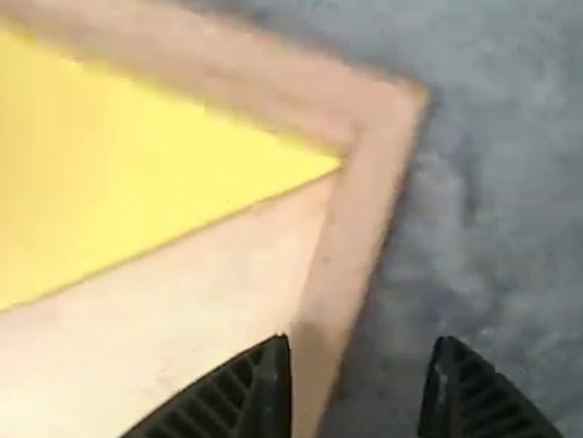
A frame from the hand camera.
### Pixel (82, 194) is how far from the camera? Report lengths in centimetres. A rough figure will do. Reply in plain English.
Approximately 13 centimetres.

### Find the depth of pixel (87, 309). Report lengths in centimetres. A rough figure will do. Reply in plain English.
That's 13 centimetres.

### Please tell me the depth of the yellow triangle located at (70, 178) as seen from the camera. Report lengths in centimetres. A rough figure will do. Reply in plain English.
13 centimetres.

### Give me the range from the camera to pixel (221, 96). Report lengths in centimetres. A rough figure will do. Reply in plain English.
About 13 centimetres.

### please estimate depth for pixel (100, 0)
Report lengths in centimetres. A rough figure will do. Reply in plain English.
The camera is 13 centimetres from pixel (100, 0).

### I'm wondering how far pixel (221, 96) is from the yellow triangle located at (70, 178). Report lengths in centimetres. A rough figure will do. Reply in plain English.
approx 3 centimetres

